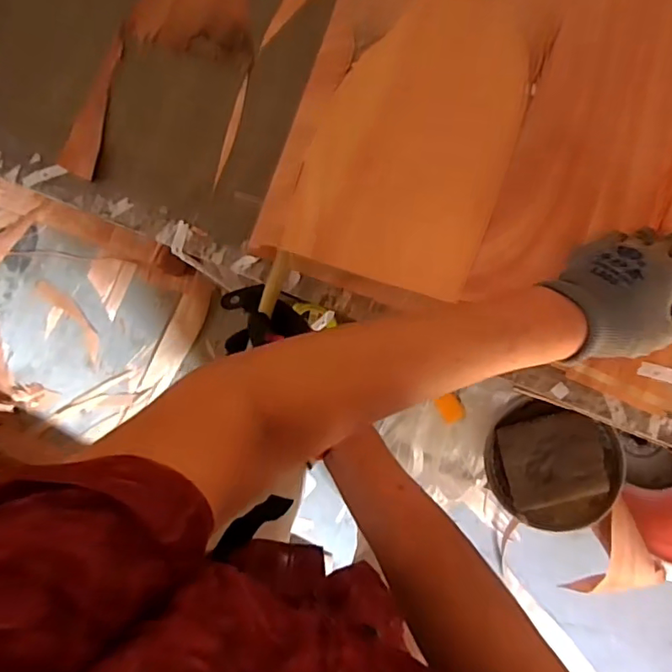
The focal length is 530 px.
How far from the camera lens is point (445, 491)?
28.06 inches

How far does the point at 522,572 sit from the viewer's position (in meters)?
1.208

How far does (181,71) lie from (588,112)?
17.98 inches

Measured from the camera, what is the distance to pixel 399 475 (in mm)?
440

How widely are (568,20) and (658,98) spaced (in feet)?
0.392

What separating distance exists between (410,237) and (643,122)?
24.9 centimetres

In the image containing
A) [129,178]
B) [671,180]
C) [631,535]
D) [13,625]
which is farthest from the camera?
[631,535]

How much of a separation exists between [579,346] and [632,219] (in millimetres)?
187

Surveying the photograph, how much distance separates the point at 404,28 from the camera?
19.85 inches

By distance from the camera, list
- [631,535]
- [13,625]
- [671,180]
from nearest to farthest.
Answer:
[13,625], [671,180], [631,535]

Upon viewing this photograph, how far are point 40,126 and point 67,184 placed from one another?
8.2 centimetres

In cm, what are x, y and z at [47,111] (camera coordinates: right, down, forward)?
(-33.5, -26.5, 63.3)

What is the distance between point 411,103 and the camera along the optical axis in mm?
502

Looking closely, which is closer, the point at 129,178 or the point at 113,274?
the point at 129,178

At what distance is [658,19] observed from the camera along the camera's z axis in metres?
0.478

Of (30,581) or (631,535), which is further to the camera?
(631,535)

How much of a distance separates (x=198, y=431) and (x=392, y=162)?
0.332 m

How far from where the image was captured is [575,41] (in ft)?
1.616

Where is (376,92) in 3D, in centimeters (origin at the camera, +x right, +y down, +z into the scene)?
(4.1, -24.1, 50.3)

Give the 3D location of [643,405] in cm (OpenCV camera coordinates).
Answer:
(29.6, 6.5, 49.1)

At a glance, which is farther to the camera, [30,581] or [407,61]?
[407,61]

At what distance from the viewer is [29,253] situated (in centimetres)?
146.0

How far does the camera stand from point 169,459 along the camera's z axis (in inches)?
11.15
